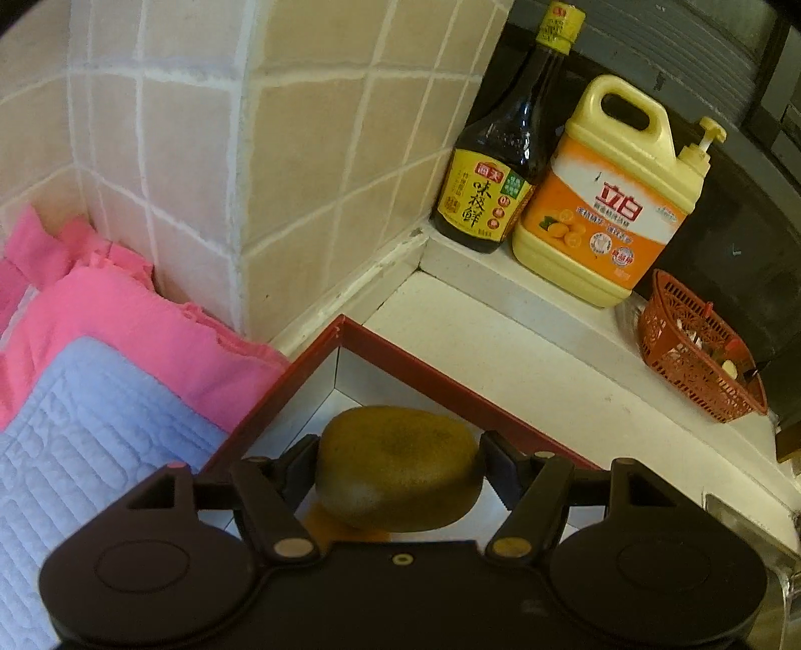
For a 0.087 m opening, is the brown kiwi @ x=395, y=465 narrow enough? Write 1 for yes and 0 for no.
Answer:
1
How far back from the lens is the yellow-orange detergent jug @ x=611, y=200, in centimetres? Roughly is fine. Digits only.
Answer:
28
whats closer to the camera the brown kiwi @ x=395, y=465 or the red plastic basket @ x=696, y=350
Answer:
brown kiwi
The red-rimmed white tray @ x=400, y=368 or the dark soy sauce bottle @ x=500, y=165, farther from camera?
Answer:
dark soy sauce bottle
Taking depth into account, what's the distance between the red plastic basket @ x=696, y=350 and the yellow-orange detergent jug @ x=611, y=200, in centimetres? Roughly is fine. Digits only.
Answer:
17
